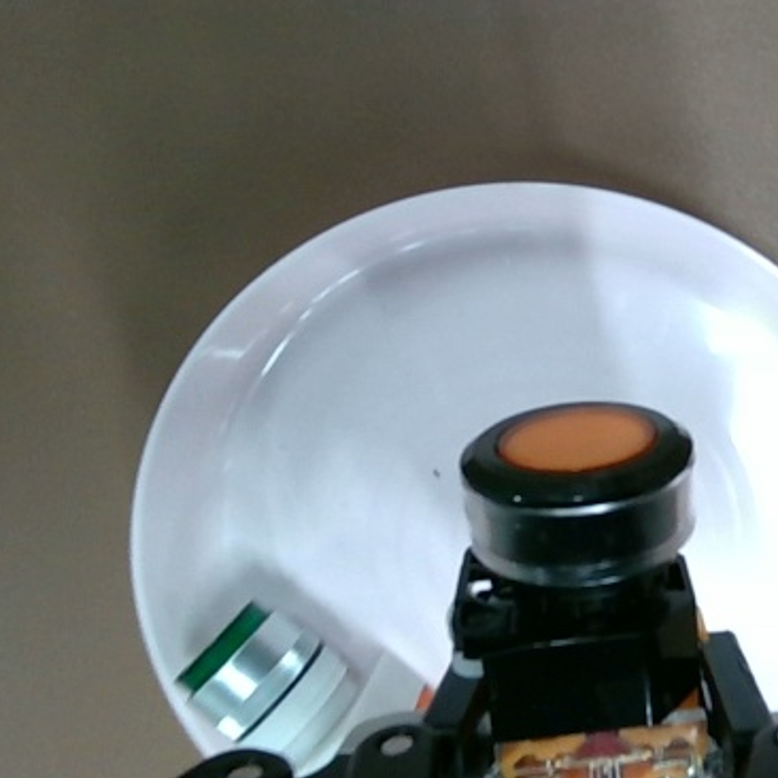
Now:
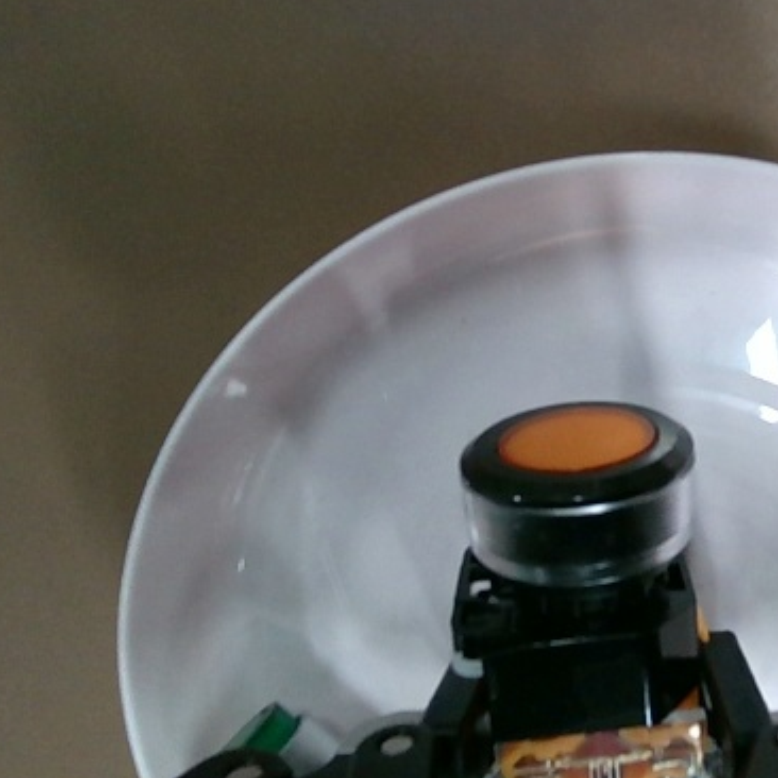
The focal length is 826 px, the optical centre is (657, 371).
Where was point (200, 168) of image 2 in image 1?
[198, 177]
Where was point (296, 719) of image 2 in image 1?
[267, 612]
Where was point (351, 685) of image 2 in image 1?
[312, 589]
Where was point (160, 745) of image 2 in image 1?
[161, 639]
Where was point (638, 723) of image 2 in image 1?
moved
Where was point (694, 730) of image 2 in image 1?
moved
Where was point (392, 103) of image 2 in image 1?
[352, 127]
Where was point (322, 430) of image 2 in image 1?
[294, 388]
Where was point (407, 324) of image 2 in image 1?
[363, 302]
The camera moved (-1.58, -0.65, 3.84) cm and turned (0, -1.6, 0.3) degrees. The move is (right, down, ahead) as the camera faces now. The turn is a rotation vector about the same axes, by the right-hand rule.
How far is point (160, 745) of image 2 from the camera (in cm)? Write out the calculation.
Same point in image 1: (161, 639)
Lens distortion: small
With the camera's turn undone = (161, 639) rotated by (0, 1.6, -0.3) degrees = (193, 637)
Shift in y = 637 - 745 = -108 px
Pixels from centre = 637 - 371 = 266 px
Depth = (focal length * move down - pixels from centre * move ahead) / shift = (826 * (-0.65) - 266 * 3.84) / (-108) = (-536.9 - 1021.44) / (-108) = -1558.34 / (-108) = 14.4 cm
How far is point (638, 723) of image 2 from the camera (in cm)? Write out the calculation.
Same point in image 1: it moved, so can't triangulate
Depth ≈ 12.3 cm
